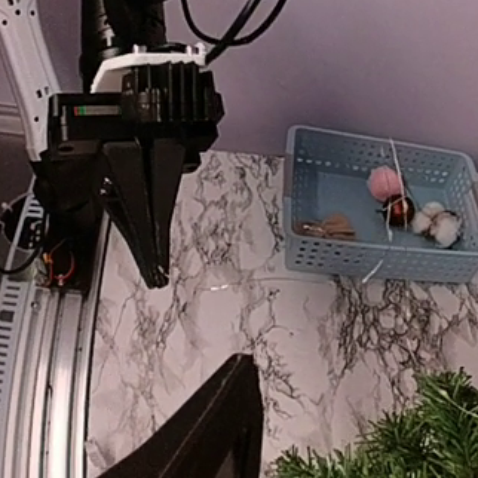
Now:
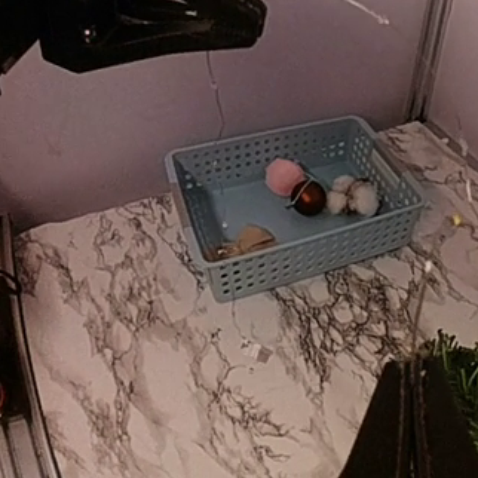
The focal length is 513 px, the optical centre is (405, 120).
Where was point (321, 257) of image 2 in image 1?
[389, 265]
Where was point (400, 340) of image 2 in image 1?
[424, 361]
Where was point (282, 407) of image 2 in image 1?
[303, 375]
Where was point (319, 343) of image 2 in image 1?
[357, 336]
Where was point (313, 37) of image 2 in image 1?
[455, 72]
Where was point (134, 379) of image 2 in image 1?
[189, 301]
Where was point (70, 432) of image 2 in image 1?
[116, 322]
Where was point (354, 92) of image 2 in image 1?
[472, 131]
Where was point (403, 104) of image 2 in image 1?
out of view
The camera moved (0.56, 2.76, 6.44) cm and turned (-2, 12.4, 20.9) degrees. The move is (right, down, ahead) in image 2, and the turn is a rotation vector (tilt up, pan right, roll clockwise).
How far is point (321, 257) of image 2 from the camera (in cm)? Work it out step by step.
In image 1: (389, 265)
Lens distortion: small
With the camera's turn undone = (389, 265) rotated by (2, -12.4, -20.9) degrees = (330, 265)
Disparity in x = 330 - 321 = 9 px, too small to triangulate
Estimated depth: about 59.0 cm
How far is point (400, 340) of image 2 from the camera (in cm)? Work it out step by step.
In image 1: (424, 361)
Lens distortion: too large to triangulate
Estimated depth: about 55.1 cm
